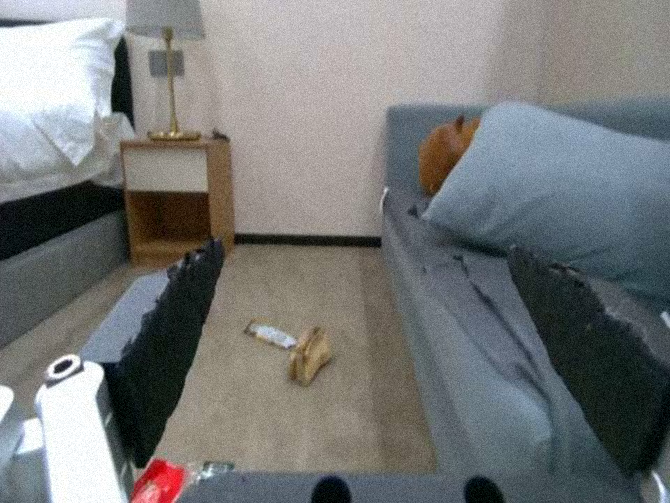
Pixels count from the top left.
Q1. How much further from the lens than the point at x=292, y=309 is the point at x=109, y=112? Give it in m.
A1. 0.27 metres behind.

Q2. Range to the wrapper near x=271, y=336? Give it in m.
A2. About 1.12 metres from the camera.

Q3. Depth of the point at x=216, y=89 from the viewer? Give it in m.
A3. It's about 1.77 metres away.

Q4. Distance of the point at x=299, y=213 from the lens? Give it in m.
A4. About 1.89 metres.

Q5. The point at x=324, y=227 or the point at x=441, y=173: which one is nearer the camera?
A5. It's the point at x=441, y=173.

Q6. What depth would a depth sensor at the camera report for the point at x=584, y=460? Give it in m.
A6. Depth: 0.36 metres.

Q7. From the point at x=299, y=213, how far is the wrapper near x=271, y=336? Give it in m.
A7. That's roughly 0.85 metres.

